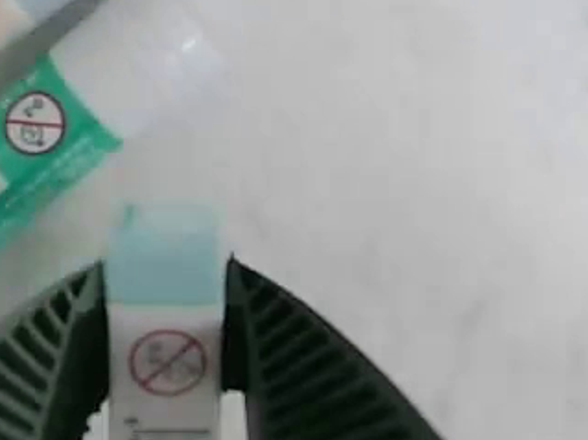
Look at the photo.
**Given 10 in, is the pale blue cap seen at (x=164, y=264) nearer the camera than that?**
yes

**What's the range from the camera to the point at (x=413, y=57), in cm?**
15.7 cm

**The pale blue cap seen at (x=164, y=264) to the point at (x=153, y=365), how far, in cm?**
1.5 cm

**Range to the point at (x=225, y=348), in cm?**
12.2 cm

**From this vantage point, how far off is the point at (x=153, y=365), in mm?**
120 mm

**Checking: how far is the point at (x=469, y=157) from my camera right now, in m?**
0.166 m

